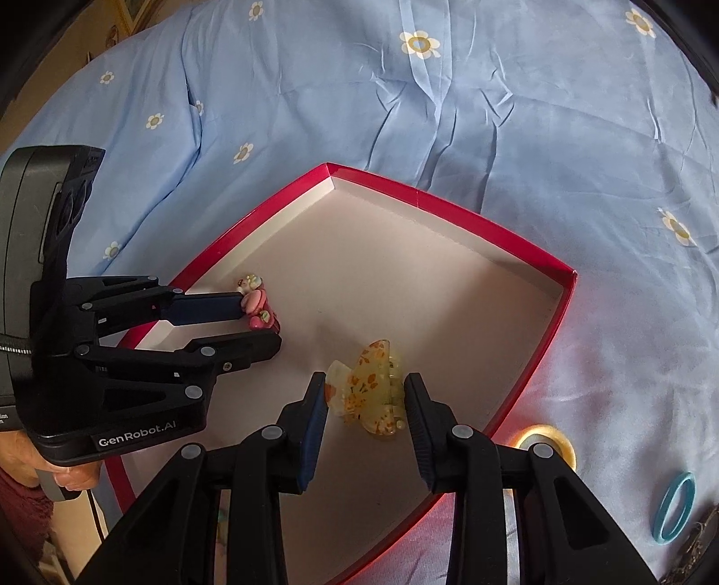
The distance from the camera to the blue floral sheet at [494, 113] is 22 centimeters.
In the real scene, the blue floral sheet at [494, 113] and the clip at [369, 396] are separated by 30 centimeters, point to point.
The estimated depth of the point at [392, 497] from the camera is 10 centimeters.
